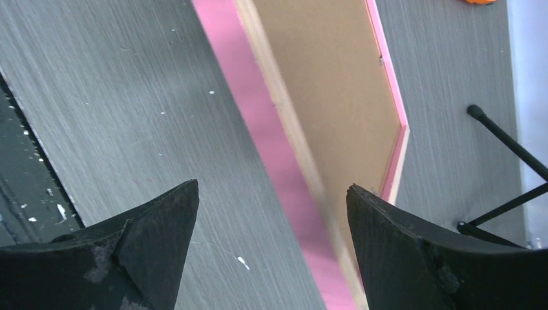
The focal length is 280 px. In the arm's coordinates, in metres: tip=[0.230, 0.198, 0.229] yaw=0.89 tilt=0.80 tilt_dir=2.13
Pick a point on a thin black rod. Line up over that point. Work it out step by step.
Thin black rod: pixel (530, 194)
Going straight down, the gripper lands at: (218, 147)
Gap right in the picture ≈ 0.423 m
Gap up in the picture ≈ -0.069 m
Picture right, in the arm's axes = (cos(yaw), sin(yaw)) = (cos(0.89), sin(0.89)) = (0.629, 0.777)
Picture up, in the arm's axes = (-sin(yaw), cos(yaw)) = (-0.777, 0.629)
Move = gap right × picture right + gap up × picture up = 0.423 × (0.629, 0.777) + (-0.069) × (-0.777, 0.629) = (0.320, 0.285) m
New position = tip + move = (0.230, 0.198) + (0.320, 0.285) = (0.550, 0.483) m
Length of the move = √(0.320² + 0.285²) = 0.429 m
Already lined up (within 0.02 m)? 0.429 ≥ 0.02, so no
